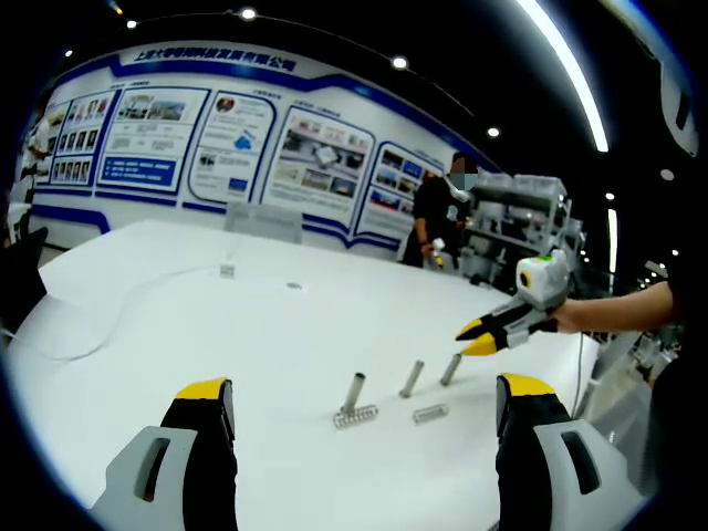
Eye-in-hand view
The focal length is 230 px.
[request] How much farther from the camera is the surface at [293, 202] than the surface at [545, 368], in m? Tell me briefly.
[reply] About 1.665 m.
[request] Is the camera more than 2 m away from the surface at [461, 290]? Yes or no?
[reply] No.
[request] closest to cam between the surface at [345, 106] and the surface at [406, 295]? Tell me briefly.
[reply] The surface at [406, 295], by the look of it.
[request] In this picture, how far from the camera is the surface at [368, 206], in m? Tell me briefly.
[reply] Roughly 2.434 m.
